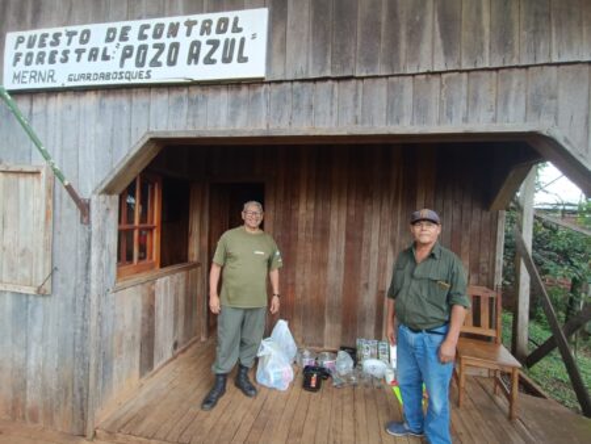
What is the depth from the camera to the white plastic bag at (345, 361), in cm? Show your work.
Opposite edges: (343, 350), (343, 375)
Real span across the view ≈ 23.1 cm
Apparent span = 375 − 350 = 25 px
Focal length ≈ 310 px
Distance = focal length × real span ÷ apparent span = 310 × 23.1 ÷ 25 = 286.4 cm
